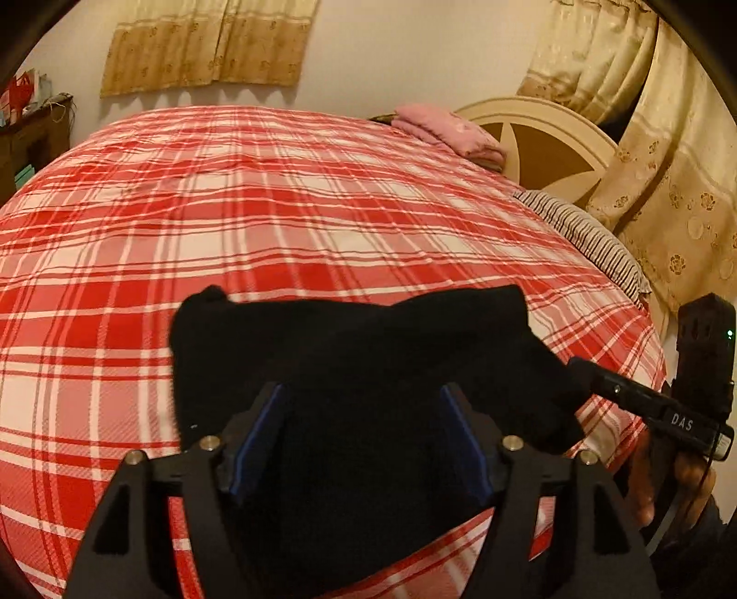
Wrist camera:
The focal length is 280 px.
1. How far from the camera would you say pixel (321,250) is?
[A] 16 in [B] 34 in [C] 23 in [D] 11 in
D
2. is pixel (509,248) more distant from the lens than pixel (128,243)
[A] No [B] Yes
B
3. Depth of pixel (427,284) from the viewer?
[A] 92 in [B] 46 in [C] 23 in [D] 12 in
D
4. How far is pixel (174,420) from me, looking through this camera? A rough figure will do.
5 in
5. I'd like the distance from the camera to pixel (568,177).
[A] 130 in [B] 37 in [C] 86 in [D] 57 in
B
